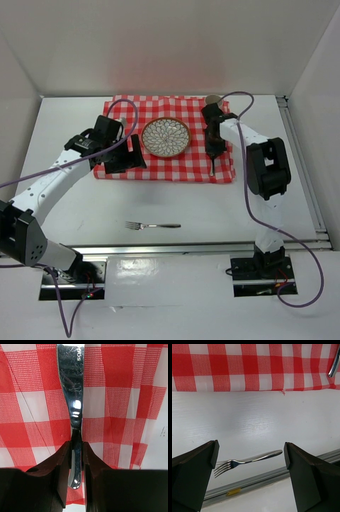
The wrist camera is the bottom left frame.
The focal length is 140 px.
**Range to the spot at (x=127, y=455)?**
7 in

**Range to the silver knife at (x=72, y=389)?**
5 in

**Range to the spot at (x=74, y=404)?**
5 in

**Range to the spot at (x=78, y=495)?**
8 in

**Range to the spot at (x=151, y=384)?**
5 in

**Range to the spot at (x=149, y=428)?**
6 in

